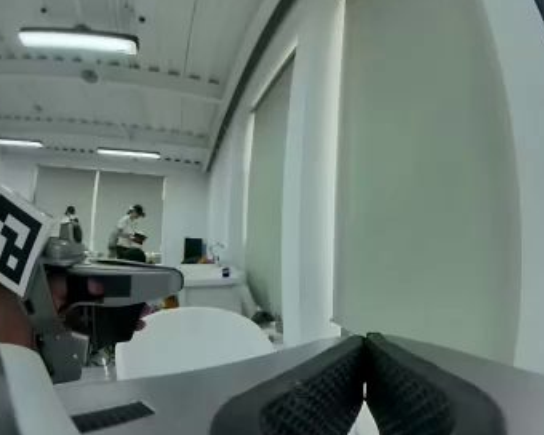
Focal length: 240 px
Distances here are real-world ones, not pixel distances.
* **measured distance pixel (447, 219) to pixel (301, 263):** 60.4 centimeters.
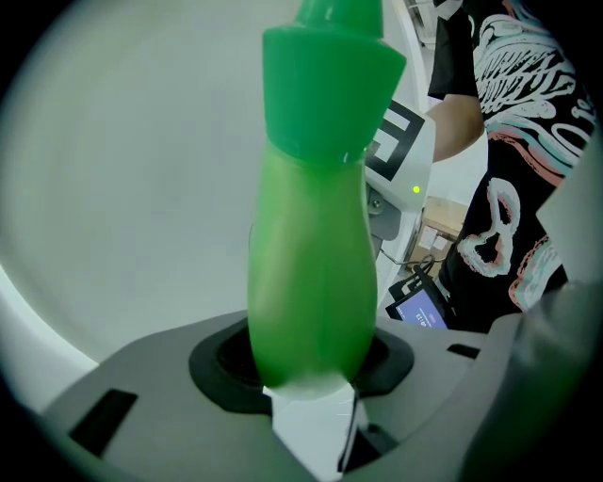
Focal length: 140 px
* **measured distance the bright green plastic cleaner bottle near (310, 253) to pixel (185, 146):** 23.3 centimeters.
